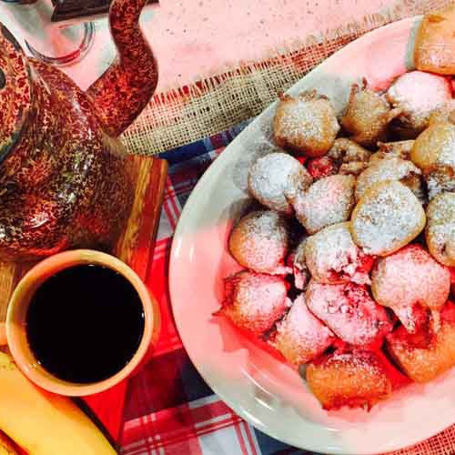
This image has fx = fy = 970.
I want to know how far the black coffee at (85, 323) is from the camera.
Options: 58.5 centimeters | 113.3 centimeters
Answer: 58.5 centimeters
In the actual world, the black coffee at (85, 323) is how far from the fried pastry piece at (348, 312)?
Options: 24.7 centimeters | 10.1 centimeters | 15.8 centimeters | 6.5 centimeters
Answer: 15.8 centimeters
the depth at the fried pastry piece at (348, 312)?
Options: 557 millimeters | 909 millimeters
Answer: 557 millimeters
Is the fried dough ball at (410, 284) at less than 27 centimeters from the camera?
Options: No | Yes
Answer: No
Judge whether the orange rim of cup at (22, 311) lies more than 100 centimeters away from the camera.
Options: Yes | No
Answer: No
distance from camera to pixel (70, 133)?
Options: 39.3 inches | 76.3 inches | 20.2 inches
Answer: 20.2 inches
